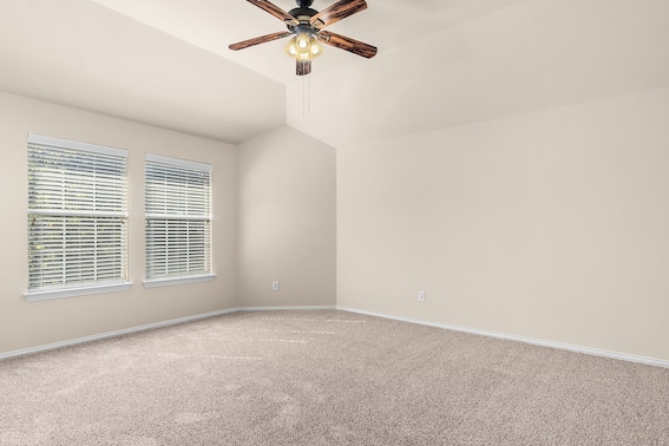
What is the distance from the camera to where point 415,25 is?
3063 mm

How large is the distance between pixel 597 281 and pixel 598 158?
1.11m

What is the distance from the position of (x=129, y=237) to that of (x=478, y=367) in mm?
3878

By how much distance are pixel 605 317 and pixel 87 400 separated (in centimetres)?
424

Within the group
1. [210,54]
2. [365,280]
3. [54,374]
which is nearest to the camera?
[54,374]

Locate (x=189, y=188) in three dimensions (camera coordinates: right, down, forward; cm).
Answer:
(-192, -46, 499)

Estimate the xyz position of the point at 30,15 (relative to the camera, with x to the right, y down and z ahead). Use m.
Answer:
(-2.15, -1.46, 2.67)

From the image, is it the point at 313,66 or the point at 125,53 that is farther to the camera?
the point at 313,66

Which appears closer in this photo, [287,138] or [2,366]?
[2,366]

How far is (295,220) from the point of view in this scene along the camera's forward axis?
213 inches

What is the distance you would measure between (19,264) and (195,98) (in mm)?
2329

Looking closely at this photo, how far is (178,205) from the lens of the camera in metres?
4.86

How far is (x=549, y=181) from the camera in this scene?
12.3ft

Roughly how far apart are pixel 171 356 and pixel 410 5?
353 cm

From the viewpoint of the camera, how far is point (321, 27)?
2.57 m

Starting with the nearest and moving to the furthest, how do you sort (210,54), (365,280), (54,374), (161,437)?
(161,437) < (54,374) < (210,54) < (365,280)

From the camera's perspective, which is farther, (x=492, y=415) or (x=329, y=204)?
(x=329, y=204)

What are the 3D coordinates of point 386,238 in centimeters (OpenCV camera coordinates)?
(67, 21, 495)

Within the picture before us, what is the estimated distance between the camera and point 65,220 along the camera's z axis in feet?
12.5

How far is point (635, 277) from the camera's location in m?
3.32

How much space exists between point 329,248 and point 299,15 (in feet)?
11.1

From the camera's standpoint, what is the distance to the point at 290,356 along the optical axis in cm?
345

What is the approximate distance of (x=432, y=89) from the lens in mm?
3907
